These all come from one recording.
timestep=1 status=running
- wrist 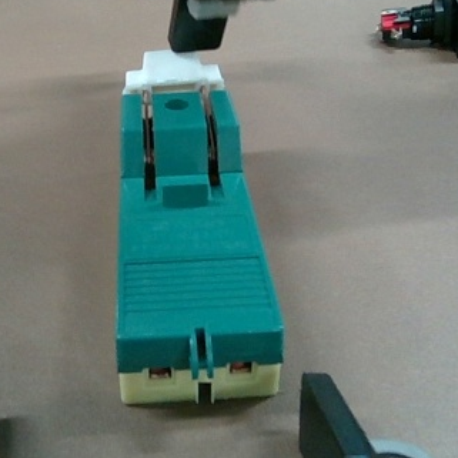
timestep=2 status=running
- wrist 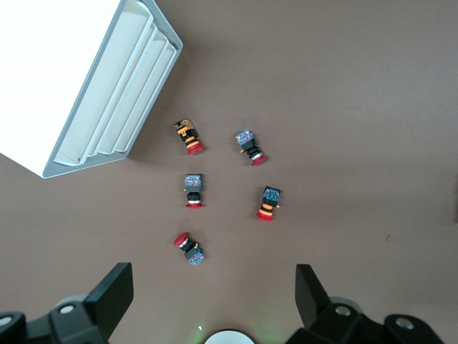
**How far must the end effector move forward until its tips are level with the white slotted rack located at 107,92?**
About 26.3 cm along the axis.

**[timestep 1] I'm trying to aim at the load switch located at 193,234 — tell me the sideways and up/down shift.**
That's 1.7 cm right and 5.0 cm up.

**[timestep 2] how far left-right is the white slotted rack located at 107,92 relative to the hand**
Should be 17.5 cm left.

